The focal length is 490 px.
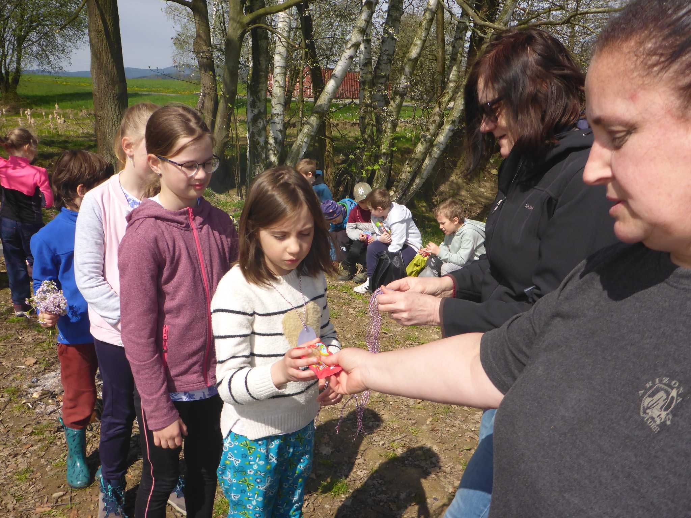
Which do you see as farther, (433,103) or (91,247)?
(433,103)

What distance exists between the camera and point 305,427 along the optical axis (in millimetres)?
2322

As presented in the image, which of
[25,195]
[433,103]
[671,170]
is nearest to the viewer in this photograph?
[671,170]

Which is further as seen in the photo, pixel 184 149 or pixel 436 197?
pixel 436 197

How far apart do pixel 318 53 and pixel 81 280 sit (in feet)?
40.9

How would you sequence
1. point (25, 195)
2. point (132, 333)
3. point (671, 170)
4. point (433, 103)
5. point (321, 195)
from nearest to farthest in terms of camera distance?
point (671, 170) → point (132, 333) → point (25, 195) → point (321, 195) → point (433, 103)

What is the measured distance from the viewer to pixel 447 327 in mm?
1939

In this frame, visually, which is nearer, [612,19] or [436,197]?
[612,19]

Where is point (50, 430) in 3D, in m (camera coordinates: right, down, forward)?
(-2.30, 1.33, 3.78)

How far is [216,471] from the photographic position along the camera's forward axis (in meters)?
2.41

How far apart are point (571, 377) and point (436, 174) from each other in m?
11.9

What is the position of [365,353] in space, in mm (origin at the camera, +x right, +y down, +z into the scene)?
(72, 337, 1734)

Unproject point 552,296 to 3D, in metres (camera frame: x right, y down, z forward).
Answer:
(0.53, 0.10, 1.24)

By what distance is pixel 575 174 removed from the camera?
1685mm

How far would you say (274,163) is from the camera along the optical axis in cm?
951

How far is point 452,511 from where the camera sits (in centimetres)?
213

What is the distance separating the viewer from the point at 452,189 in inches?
512

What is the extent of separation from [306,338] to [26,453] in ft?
9.00

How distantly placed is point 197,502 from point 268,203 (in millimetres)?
1651

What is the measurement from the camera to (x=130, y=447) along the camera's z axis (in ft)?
11.6

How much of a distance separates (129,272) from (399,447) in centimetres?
259

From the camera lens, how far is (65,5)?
19047 millimetres

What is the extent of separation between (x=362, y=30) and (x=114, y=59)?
4057mm
